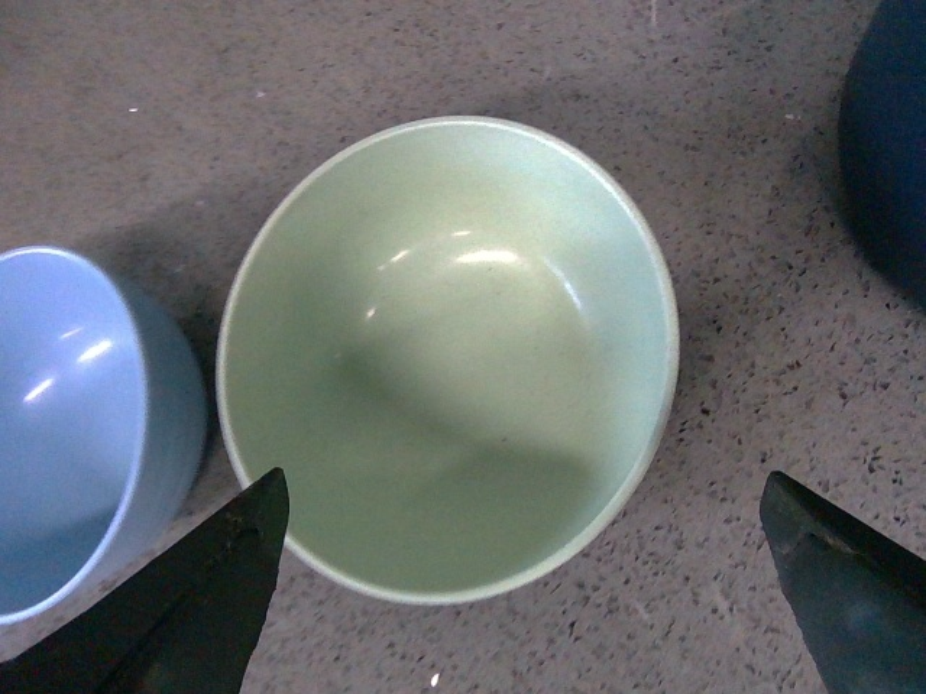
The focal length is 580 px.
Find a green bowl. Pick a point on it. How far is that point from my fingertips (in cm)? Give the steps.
Where the fingertips would meet: pixel (508, 483), depth ≈ 10.0 cm
Green bowl: pixel (449, 340), depth ≈ 21.2 cm
Ahead = object depth − fingertip depth = 21.2 − 10.0 = 11.2 cm
Right of the fingertips ≈ -1.3 cm
Down from the fingertips ≈ -2.7 cm
Total distance = √(ahead² + right² + down²) = √(11.2² + (-1.3)² + (-2.7)²) = 11.6 cm
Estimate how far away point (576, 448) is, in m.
0.19
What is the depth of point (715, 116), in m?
0.19
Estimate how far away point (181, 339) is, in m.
0.22
